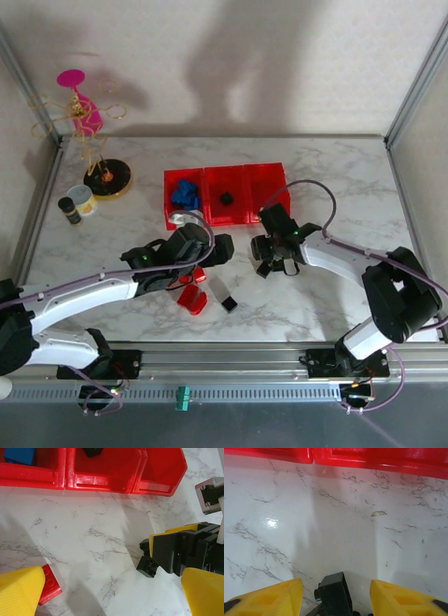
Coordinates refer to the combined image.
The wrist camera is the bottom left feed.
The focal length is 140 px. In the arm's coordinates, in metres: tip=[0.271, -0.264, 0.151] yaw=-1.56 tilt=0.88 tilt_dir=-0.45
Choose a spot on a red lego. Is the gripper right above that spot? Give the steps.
Red lego: pixel (49, 584)
Spot straight below the gripper: (71, 569)
Error right in the picture: about -0.032 m
Error up in the picture: about -0.020 m
Picture right, in the arm's axes = (cos(yaw), sin(yaw)) = (cos(-1.56), sin(-1.56)) = (0.011, -1.000)
Picture up, in the arm's axes = (-sin(yaw), cos(yaw)) = (1.000, 0.011)
Move = error right * picture right + error up * picture up = -0.032 * (0.011, -1.000) + (-0.020) * (1.000, 0.011) = (-0.020, 0.032) m
New position = tip + move = (0.271, -0.264) + (-0.020, 0.032) = (0.251, -0.232) m
Length of the move = sqrt((-0.020)^2 + 0.032^2) = 0.038 m
Lined up (within 0.02 m)? 0.038 >= 0.02, so no
